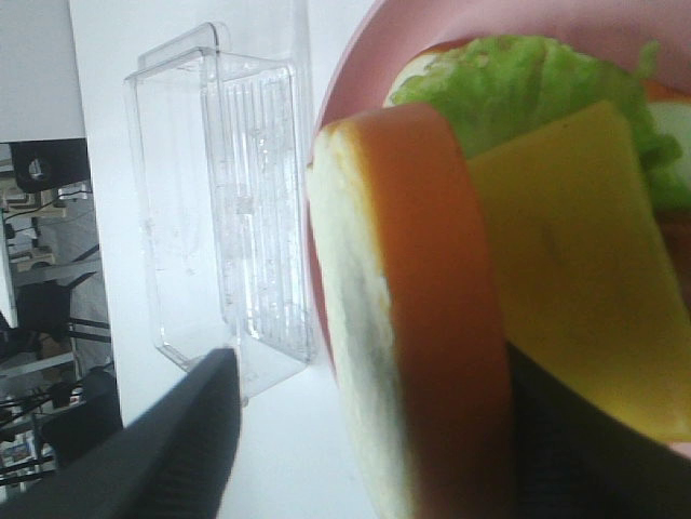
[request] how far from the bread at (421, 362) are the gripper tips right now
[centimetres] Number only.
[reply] 3.2
